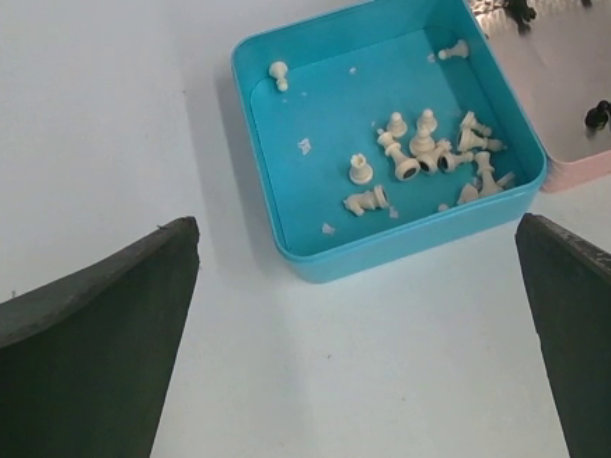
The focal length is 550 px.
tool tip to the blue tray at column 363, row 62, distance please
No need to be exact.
approximately 13 inches
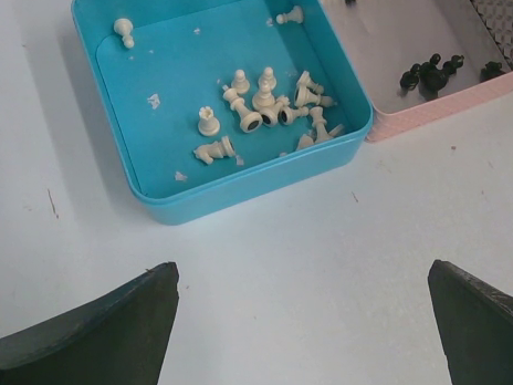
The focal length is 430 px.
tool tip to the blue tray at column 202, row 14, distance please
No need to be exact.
approximately 13 inches
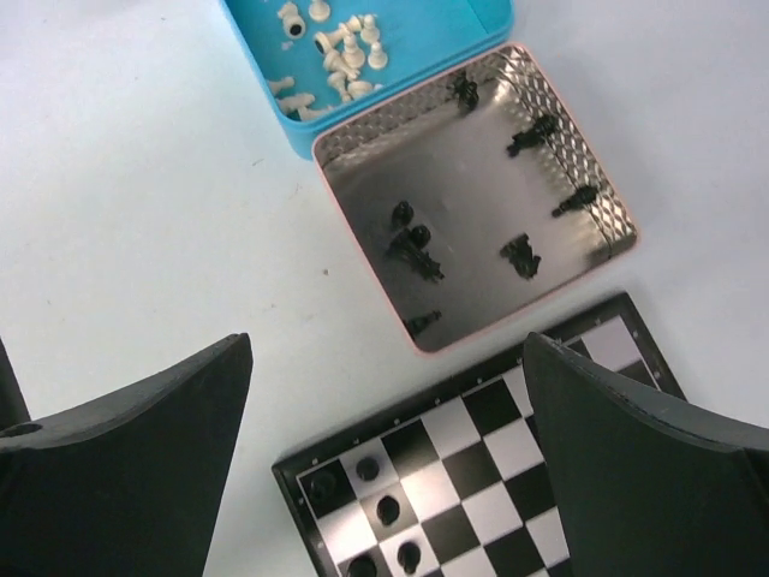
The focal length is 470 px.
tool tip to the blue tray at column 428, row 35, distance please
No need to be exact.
approximately 13 inches
